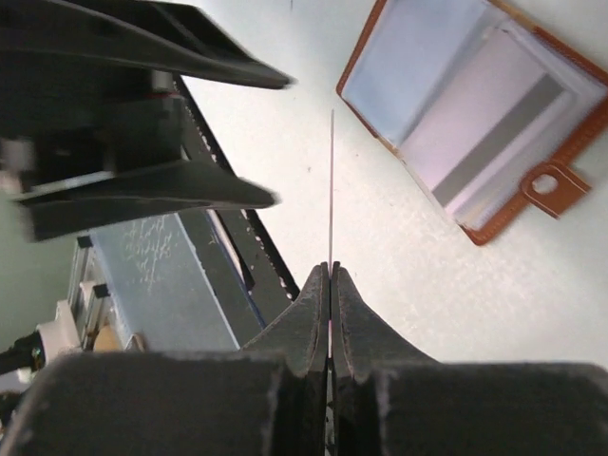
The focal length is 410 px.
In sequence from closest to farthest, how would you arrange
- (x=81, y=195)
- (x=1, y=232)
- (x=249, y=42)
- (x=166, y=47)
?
(x=166, y=47) → (x=81, y=195) → (x=249, y=42) → (x=1, y=232)

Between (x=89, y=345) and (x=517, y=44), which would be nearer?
(x=517, y=44)

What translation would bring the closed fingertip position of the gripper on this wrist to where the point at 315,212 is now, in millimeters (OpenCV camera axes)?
(1, -30, 192)

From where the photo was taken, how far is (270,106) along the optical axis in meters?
0.370

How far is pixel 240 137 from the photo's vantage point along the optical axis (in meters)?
0.413

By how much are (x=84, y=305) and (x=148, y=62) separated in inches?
35.61

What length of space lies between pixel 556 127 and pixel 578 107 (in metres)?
0.012

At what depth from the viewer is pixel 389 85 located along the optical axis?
25.5 centimetres

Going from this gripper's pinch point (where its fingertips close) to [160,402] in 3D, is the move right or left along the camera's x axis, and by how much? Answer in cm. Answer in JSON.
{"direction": "left", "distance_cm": 2.1}

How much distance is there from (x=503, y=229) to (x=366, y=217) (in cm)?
10.2

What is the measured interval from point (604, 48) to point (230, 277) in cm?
37.8

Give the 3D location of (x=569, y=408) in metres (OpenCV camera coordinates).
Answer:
(0.020, 0.014, 0.029)

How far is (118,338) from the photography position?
84.3cm

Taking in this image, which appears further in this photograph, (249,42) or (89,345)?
(89,345)

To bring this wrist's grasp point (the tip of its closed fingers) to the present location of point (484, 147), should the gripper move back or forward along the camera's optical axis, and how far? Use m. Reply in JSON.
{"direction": "forward", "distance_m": 0.062}

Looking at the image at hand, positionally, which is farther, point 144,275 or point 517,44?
point 144,275

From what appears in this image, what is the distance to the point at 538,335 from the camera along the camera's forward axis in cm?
21.3

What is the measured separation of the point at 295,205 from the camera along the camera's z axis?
0.360 meters

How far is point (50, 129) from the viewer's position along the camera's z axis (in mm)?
196

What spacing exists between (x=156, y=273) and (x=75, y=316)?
53.5cm

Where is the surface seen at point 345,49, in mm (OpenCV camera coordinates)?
(30, -129, 294)

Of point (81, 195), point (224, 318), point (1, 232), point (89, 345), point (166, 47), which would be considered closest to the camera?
point (166, 47)

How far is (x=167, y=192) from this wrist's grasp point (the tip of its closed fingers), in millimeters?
115

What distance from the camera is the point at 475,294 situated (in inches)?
9.41

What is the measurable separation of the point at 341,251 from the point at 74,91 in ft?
0.665

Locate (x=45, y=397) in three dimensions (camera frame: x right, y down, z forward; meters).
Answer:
(-0.020, 0.013, 0.032)

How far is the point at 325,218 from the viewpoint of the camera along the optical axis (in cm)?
33.3
